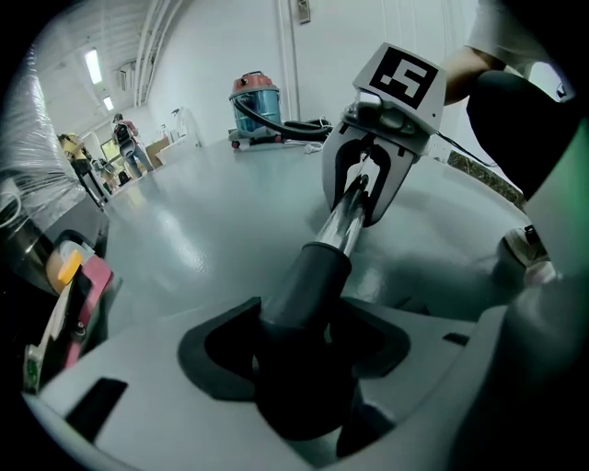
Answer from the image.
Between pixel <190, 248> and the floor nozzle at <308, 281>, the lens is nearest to the floor nozzle at <308, 281>.
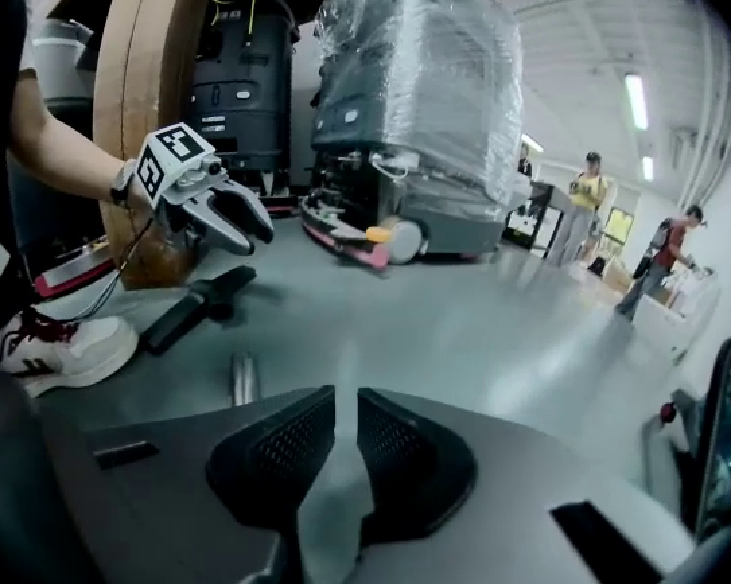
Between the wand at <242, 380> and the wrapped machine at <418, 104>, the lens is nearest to the wand.
